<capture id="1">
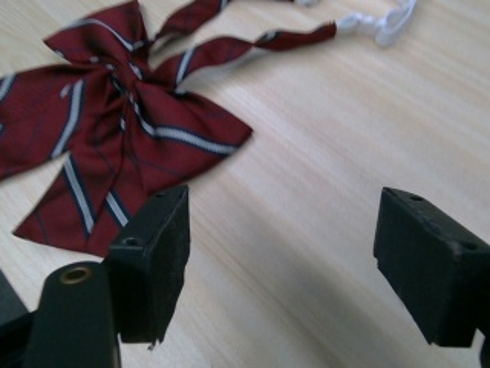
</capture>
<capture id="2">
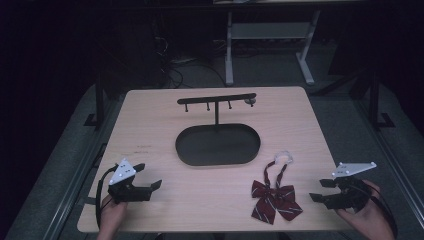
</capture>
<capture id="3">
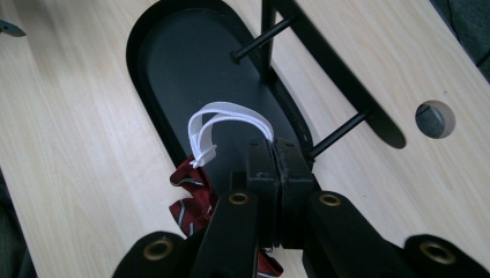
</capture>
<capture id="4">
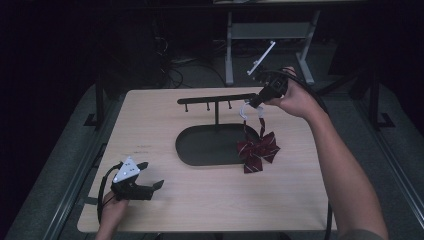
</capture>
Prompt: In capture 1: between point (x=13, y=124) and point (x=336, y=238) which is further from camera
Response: point (x=13, y=124)

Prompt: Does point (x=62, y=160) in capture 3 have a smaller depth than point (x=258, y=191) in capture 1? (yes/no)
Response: No.

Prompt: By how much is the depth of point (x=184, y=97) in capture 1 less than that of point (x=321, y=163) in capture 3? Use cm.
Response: 13.4

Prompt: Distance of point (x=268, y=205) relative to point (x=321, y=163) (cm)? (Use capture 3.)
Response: 24.7

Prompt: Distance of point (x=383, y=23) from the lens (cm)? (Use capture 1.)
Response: 18.0

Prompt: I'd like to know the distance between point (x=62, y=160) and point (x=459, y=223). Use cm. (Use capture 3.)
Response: 49.3

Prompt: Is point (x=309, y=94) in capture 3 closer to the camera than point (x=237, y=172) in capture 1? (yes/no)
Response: No.

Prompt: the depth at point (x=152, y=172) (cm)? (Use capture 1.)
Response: 16.0

